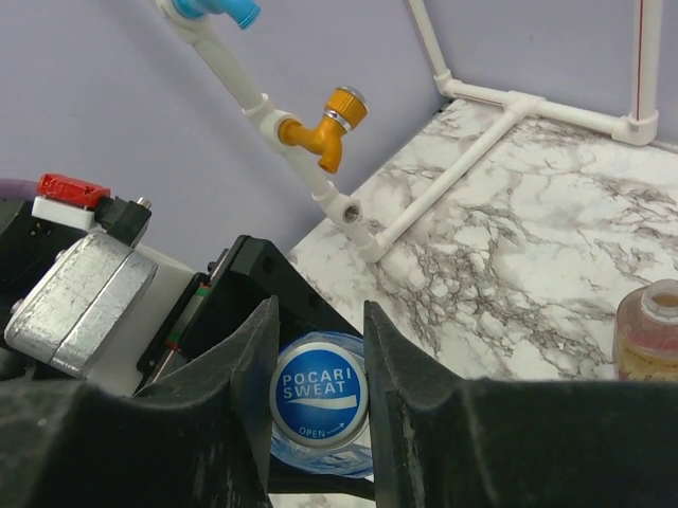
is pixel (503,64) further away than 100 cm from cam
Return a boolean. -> False
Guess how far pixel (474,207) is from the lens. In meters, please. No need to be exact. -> 0.65
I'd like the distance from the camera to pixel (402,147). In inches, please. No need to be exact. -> 34
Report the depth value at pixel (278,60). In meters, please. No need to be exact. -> 0.65
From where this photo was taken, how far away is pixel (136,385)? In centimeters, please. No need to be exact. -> 17
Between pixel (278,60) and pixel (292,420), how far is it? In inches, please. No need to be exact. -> 25
